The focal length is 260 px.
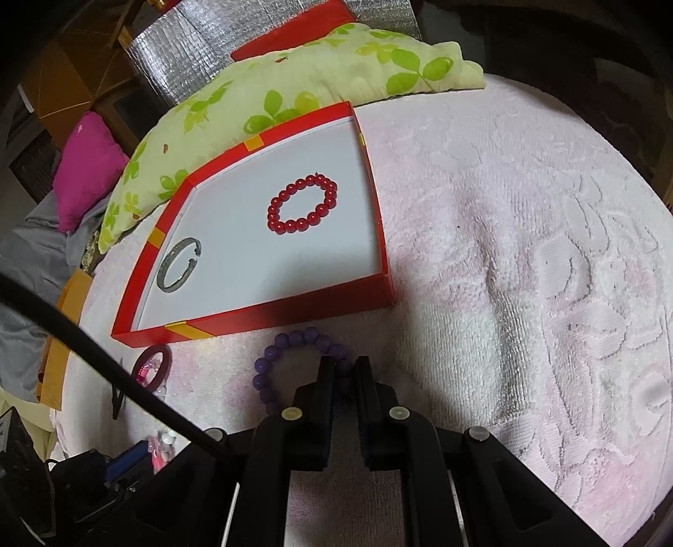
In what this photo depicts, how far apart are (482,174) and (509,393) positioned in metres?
0.167

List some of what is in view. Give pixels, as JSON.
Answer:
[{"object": "purple bead bracelet", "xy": [295, 341]}]

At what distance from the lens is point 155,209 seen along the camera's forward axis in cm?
41.9

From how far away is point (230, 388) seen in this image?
0.146 meters

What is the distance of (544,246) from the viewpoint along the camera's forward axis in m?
0.124

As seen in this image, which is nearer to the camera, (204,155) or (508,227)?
(508,227)

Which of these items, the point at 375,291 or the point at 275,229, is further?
the point at 275,229

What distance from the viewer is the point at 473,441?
0.063m

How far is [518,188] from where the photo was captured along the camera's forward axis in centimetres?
15.3

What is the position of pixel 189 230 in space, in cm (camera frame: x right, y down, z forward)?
(-18.0, -7.8, 26.2)

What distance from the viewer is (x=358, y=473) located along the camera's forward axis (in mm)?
102

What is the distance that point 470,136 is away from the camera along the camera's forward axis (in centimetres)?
20.1

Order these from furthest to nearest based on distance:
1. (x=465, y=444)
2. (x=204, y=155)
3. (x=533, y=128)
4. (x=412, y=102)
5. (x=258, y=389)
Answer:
(x=204, y=155), (x=412, y=102), (x=533, y=128), (x=258, y=389), (x=465, y=444)

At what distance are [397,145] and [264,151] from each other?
179 millimetres

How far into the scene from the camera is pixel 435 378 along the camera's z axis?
11.3 centimetres

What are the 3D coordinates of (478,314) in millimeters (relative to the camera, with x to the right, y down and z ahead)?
(71, 9, 122)

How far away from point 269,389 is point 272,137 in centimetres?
30.8

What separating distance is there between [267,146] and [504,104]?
0.334 meters
